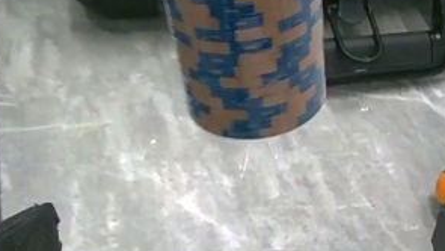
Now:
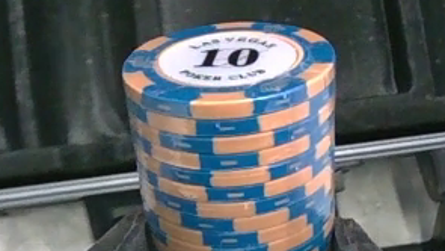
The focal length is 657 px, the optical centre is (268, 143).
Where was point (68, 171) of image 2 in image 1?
out of view
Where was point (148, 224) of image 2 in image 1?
moved
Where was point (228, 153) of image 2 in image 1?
moved
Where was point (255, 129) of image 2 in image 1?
moved
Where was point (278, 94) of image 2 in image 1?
moved
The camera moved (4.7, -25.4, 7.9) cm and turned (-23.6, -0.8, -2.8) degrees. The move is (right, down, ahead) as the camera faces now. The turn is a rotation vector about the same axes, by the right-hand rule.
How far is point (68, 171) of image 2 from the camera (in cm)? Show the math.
Match in image 1: out of view, so can't triangulate
Estimated depth ~ 21.9 cm
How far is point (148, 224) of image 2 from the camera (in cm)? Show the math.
Match in image 1: it moved, so can't triangulate
Estimated depth ~ 13.1 cm
